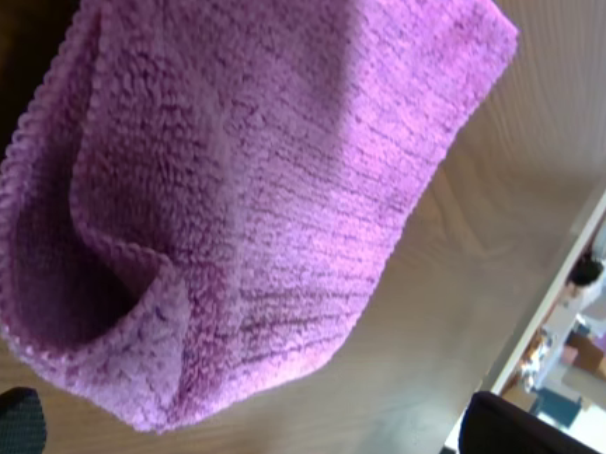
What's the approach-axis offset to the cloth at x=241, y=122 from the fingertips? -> The gripper's remaining advance to be level with the cloth at x=241, y=122 is 3.6 centimetres.
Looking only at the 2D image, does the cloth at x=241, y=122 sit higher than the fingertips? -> Yes.
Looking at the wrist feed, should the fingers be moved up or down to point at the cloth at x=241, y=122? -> For the jaws to point directly at the cloth at x=241, y=122, the camera frame direction is up.
